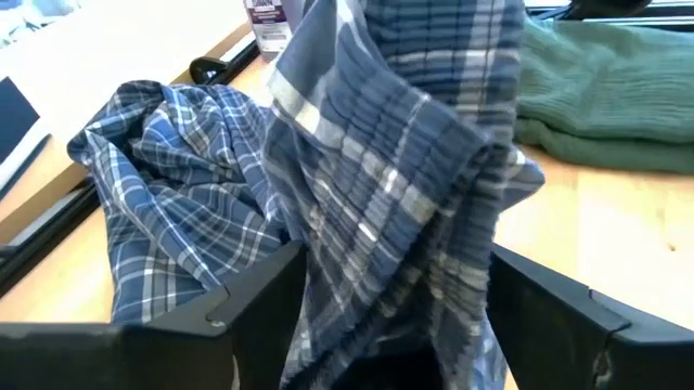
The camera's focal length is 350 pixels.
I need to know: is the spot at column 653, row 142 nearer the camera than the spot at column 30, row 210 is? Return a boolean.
true
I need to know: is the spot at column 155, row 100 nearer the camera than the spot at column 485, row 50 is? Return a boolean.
false
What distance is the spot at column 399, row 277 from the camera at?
3.4 inches
